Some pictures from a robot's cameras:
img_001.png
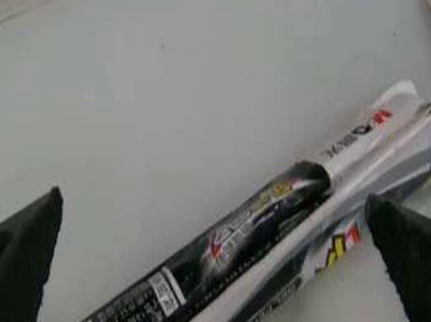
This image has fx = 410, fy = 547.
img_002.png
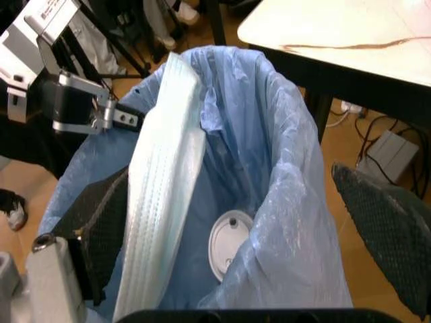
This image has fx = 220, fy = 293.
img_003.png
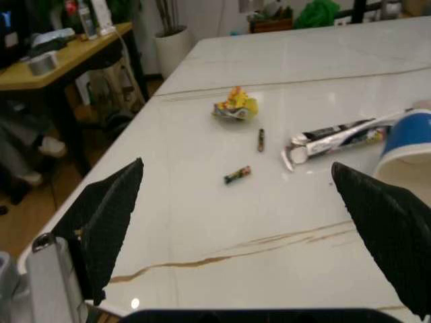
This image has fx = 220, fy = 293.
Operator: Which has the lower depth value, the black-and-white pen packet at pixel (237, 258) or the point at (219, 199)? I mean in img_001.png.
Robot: black-and-white pen packet at pixel (237, 258)
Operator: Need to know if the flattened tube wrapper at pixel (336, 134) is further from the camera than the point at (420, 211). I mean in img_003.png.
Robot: yes
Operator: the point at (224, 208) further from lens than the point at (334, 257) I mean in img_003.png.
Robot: yes
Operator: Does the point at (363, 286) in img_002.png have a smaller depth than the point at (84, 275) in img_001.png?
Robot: no
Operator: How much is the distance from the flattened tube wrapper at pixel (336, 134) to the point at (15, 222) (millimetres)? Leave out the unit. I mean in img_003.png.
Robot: 2030
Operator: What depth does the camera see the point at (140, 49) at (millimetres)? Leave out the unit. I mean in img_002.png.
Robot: 2054
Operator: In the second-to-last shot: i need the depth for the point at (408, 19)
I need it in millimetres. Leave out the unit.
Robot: 221
